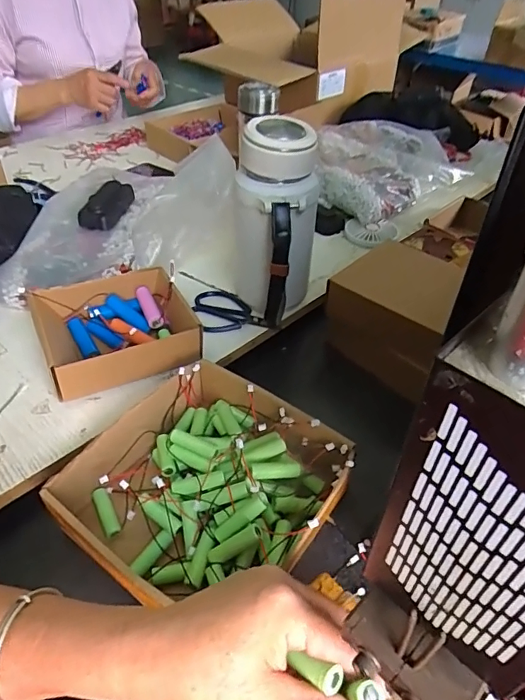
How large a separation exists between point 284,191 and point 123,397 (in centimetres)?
28.3

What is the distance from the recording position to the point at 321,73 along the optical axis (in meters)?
1.015

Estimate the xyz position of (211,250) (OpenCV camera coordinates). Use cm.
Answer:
(-7.5, -14.6, 69.8)

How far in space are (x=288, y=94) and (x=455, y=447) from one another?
1.036 metres

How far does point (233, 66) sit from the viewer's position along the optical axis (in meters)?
1.179

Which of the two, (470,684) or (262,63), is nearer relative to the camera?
(470,684)

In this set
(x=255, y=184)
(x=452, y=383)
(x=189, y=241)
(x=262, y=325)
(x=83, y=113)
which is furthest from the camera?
(x=83, y=113)

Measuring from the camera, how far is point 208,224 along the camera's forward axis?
0.658m

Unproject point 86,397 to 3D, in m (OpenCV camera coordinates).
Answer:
(-0.189, 0.051, 0.513)

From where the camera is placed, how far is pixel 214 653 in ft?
0.733

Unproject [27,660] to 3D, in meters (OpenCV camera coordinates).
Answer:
(-0.121, 0.159, 0.245)

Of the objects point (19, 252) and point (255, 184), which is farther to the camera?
point (19, 252)

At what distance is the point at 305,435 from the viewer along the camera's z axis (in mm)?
456

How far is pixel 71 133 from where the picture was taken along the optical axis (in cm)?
113.6

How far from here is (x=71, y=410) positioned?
1.668 feet

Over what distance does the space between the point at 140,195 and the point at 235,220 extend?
21.5cm

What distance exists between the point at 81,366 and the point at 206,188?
301 mm

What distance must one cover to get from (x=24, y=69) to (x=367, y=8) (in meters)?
0.781

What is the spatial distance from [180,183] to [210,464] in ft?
1.290

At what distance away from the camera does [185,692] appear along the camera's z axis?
0.722 feet

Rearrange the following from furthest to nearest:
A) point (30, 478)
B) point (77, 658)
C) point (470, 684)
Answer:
point (30, 478) → point (77, 658) → point (470, 684)

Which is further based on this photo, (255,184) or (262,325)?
(262,325)

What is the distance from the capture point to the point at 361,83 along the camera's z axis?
113.9 centimetres
